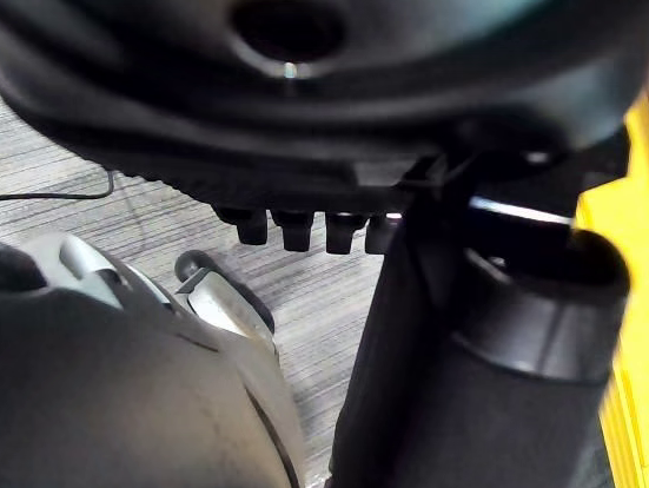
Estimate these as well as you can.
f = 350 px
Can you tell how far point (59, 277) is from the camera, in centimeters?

It's roughly 13.8 cm from the lens.

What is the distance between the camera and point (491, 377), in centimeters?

Roughly 4.9 cm from the viewpoint.

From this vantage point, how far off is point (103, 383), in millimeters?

Point (103, 383) sits about 96 mm away.

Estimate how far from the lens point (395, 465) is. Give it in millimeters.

The depth is 60 mm.

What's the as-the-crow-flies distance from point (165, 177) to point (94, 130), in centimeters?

About 1.5 cm.

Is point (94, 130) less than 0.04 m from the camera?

nope

